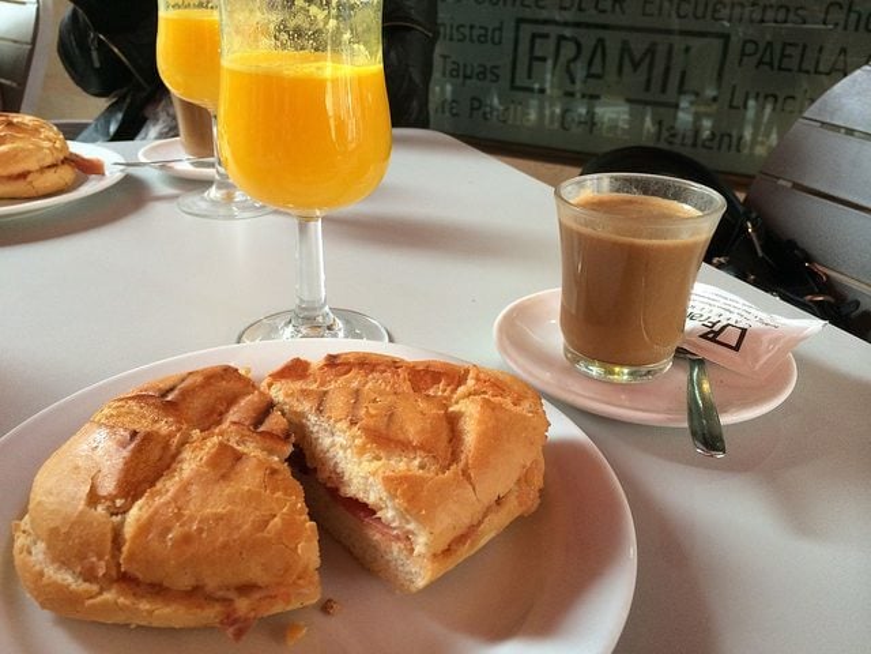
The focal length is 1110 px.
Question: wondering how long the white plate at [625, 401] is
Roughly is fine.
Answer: 0.12 m

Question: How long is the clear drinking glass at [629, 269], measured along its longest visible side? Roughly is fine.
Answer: 0.09 m

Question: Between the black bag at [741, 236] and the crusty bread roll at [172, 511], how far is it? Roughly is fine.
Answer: 0.50 m

